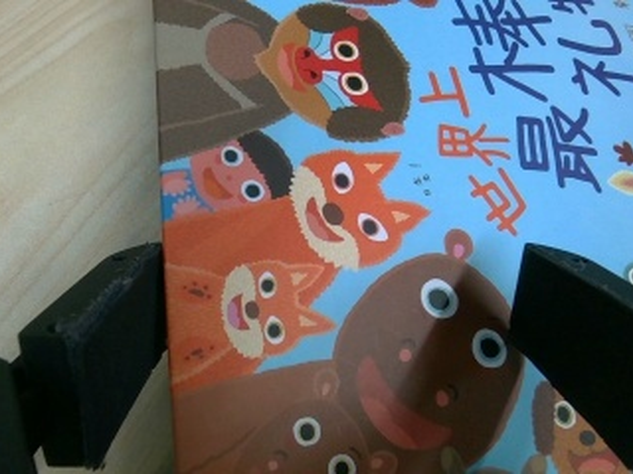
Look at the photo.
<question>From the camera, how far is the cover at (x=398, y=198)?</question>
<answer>0.097 m</answer>
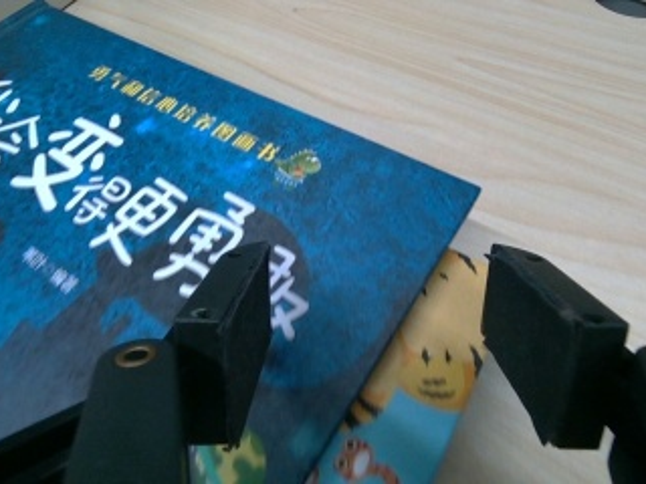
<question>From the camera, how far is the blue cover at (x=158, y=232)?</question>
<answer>0.132 m</answer>
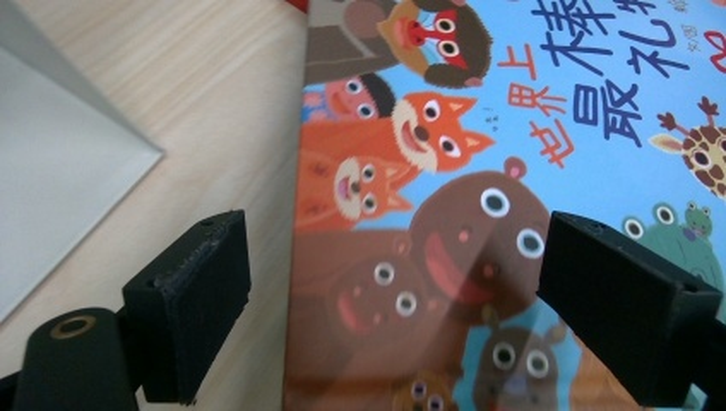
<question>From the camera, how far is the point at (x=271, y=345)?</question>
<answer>0.125 m</answer>
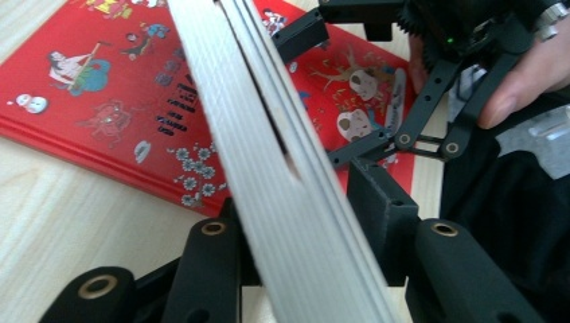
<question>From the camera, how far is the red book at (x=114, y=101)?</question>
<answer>0.161 m</answer>
